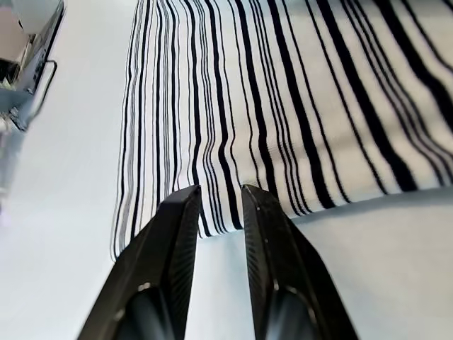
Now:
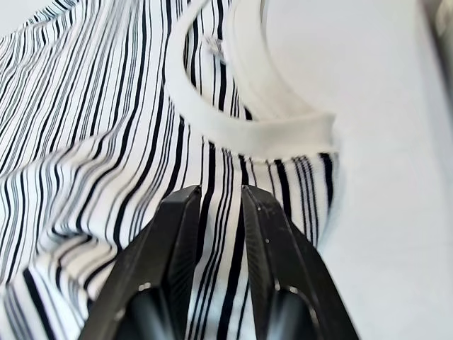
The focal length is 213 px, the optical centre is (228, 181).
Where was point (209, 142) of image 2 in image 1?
out of view
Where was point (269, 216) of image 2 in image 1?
on the gripper
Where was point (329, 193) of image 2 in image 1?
moved
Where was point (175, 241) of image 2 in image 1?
on the gripper
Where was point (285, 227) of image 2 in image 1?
on the gripper
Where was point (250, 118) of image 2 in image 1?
out of view
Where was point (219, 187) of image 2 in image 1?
moved
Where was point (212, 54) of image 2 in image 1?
out of view
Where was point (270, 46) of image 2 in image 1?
out of view
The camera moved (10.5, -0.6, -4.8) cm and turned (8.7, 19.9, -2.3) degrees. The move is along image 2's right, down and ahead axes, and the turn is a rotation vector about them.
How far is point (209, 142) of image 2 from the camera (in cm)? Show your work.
Same point in image 1: out of view, so can't triangulate
Estimated depth ~ 12.6 cm
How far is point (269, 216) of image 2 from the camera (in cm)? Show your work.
Same point in image 1: it moves with the camera, so can't triangulate
Estimated depth ~ 6.8 cm
